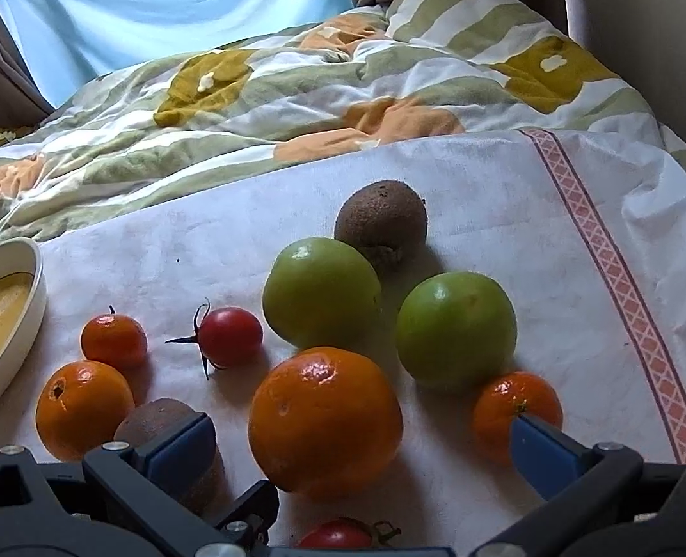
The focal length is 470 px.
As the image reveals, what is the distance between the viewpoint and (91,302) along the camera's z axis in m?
0.316

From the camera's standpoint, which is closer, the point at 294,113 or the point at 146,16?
the point at 294,113

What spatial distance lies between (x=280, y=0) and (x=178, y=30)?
1.132 feet

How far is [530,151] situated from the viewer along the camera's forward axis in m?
0.302

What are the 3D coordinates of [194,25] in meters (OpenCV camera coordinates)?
(-0.483, -0.827, 1.343)

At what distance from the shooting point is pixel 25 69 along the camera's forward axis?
128.3cm

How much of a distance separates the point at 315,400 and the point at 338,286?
64mm

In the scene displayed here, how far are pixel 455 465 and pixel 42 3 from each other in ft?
5.947

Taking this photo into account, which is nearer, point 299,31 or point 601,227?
point 601,227

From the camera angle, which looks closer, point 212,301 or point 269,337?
point 269,337

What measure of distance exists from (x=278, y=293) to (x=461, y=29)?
902 millimetres

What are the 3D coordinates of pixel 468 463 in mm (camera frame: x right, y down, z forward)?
(52, 77, 184)

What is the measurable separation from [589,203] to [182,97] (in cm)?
91.8

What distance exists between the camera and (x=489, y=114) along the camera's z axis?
663 mm

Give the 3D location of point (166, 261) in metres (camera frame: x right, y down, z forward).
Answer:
(-0.125, -0.013, 0.324)

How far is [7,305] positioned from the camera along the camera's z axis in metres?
0.337

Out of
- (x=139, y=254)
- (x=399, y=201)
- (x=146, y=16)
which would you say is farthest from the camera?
(x=146, y=16)

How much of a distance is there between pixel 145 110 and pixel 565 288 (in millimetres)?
1023

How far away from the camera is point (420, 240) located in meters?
0.247

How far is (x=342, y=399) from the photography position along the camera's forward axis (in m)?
0.167

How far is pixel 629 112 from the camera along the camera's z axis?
53.6 cm

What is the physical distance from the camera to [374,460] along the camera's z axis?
0.167m

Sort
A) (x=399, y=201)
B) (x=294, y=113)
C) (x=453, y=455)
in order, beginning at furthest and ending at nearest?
(x=294, y=113), (x=399, y=201), (x=453, y=455)
